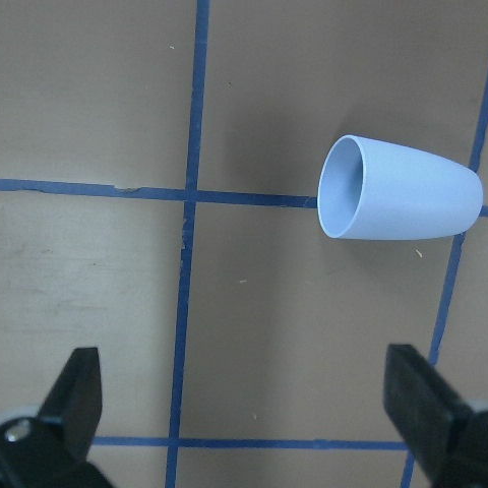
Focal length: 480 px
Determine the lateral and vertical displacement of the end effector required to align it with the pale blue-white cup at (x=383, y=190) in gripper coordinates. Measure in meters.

right: 0.106m, up: 0.038m

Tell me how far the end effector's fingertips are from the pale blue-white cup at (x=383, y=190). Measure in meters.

roughly 0.214m

